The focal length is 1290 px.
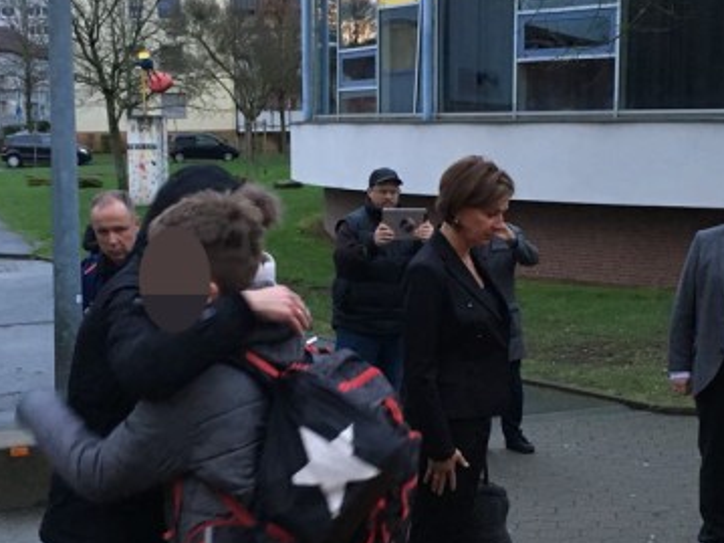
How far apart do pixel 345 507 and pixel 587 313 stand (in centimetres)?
1241

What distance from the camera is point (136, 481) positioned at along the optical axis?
2.81 metres

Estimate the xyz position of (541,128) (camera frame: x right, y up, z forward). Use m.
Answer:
(2.37, 1.88, 17.18)

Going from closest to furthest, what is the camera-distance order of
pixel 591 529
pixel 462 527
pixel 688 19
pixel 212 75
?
pixel 462 527
pixel 591 529
pixel 688 19
pixel 212 75

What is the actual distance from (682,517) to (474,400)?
9.41 ft

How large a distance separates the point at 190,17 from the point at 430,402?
158 ft

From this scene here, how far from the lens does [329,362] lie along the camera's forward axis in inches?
114

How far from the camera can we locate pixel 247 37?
44.7 m

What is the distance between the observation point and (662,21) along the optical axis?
1635cm

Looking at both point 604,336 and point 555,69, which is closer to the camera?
point 604,336

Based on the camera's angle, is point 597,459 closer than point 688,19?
Yes

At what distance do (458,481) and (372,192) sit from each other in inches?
140

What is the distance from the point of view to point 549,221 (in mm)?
17703

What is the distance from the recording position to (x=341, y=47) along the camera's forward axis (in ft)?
70.5

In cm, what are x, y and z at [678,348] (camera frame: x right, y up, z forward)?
(152, -37, 619)

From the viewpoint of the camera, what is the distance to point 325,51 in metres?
22.4

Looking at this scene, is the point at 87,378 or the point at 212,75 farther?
the point at 212,75

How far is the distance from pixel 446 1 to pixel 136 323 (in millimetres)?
16426

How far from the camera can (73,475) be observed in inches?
114

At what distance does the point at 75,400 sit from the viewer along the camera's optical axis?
3.06 meters

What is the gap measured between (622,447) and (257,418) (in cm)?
633

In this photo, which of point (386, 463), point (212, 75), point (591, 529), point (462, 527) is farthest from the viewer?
point (212, 75)

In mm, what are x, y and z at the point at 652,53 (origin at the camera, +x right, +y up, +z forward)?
(3656, 2731, 16439)
